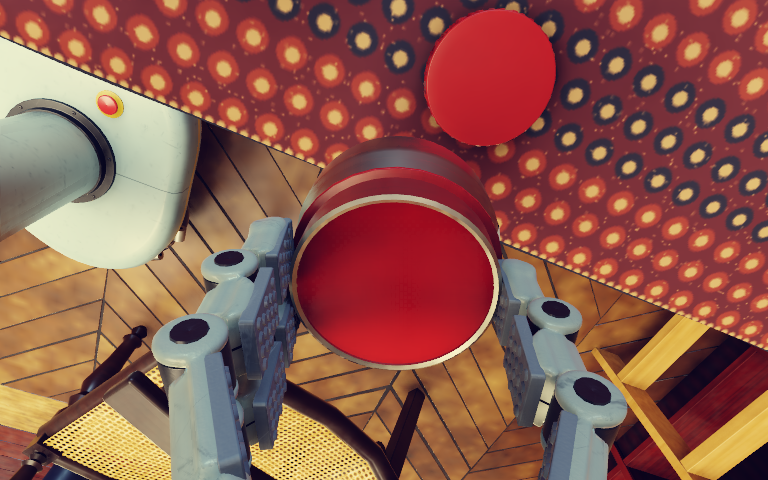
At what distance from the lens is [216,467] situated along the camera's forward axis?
63 mm

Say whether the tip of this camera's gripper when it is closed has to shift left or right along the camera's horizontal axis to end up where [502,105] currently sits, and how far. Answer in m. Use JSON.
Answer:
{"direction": "right", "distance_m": 0.068}

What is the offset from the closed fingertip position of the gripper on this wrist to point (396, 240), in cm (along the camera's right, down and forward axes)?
(0.0, -1.6, -1.6)

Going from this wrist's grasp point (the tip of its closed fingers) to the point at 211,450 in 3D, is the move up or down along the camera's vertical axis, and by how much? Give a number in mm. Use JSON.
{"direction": "down", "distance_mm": 16}

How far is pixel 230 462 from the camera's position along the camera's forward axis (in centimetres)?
6.3

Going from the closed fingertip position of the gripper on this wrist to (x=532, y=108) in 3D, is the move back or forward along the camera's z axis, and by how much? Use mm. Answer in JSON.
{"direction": "forward", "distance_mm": 105}

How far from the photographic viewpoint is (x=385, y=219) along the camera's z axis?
126mm

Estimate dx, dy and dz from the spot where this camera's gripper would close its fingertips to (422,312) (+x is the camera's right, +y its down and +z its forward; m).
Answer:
(0.010, 0.008, -0.003)

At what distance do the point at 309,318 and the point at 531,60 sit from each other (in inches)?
7.66

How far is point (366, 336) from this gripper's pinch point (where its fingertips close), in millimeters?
21

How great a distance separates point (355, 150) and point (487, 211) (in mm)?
53

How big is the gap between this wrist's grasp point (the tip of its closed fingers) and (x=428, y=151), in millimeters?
49

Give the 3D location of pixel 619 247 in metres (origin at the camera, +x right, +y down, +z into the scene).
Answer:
(0.177, 0.006, 0.311)

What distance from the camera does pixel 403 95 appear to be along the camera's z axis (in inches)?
10.32

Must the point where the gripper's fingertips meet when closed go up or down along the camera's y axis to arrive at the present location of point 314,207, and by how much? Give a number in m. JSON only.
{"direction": "up", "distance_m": 0.027}

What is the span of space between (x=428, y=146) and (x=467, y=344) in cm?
7.2

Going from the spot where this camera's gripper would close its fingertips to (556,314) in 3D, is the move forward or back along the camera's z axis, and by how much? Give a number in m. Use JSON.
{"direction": "back", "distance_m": 0.029}

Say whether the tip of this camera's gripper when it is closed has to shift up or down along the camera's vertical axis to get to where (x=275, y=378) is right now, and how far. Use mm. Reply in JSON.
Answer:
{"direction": "down", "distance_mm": 22}

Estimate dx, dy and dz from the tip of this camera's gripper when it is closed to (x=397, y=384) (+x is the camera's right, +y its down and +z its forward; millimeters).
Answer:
(42, 474, 1263)

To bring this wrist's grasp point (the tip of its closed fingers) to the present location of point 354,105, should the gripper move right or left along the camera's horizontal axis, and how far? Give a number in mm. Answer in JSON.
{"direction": "left", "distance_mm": 22}
